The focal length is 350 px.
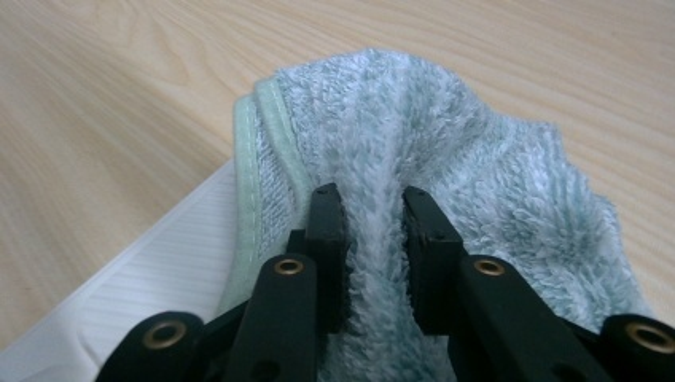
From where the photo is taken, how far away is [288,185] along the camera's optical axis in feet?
0.389

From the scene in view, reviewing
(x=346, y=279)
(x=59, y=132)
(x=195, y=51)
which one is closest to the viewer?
(x=346, y=279)

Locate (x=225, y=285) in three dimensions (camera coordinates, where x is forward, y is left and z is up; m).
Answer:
(0.109, 0.035, -0.030)

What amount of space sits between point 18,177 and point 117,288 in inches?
3.13

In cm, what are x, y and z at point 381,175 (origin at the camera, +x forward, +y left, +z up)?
(9.6, -1.2, 0.5)

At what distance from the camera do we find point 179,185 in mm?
146

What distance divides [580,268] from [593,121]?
0.319 ft

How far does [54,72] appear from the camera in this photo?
0.188m

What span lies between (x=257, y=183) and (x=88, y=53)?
155 mm

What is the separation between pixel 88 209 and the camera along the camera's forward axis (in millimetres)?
141

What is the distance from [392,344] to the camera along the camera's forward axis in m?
0.079

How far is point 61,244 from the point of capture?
13.3cm

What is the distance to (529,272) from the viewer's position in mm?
102

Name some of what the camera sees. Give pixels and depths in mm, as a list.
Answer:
- pale green cloth (478, 174): 119 mm

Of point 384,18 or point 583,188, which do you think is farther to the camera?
point 384,18

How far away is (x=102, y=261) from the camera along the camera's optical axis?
0.422 feet
